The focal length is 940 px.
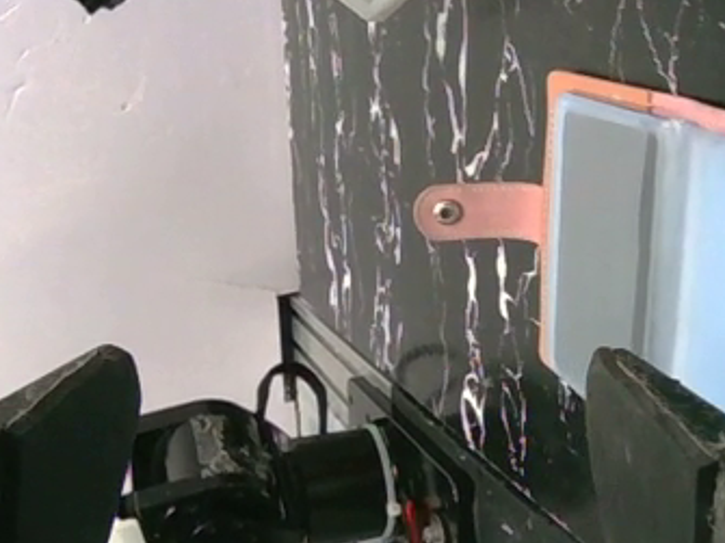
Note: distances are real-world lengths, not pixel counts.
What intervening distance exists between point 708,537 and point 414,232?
15.29 inches

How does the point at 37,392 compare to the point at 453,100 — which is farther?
the point at 453,100

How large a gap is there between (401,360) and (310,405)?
10.81 inches

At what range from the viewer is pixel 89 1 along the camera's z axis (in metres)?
0.347

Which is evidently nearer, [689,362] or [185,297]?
[689,362]

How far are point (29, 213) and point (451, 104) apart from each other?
18.02 inches

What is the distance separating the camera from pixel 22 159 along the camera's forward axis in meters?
0.743

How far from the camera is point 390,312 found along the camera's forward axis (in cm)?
53.6

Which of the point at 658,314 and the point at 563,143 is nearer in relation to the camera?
the point at 658,314

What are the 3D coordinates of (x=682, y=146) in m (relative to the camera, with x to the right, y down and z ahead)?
(0.082, -0.032, 0.235)

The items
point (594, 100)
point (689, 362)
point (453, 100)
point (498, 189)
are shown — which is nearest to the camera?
point (689, 362)

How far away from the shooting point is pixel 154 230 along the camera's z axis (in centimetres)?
78.0

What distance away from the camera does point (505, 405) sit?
1.267 ft

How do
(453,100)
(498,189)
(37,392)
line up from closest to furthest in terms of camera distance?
(37,392)
(498,189)
(453,100)

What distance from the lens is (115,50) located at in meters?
0.744

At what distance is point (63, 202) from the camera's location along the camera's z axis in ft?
2.488

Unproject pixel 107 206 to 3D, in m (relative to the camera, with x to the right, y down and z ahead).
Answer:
(-0.205, -0.053, 0.767)

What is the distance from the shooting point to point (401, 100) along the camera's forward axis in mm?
476

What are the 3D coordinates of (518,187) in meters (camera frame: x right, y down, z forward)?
(0.057, -0.031, 0.337)

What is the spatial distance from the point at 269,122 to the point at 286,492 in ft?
1.236

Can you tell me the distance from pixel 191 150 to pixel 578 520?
52.6 cm

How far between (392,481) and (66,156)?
1.321 feet

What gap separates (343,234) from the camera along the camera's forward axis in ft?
2.038
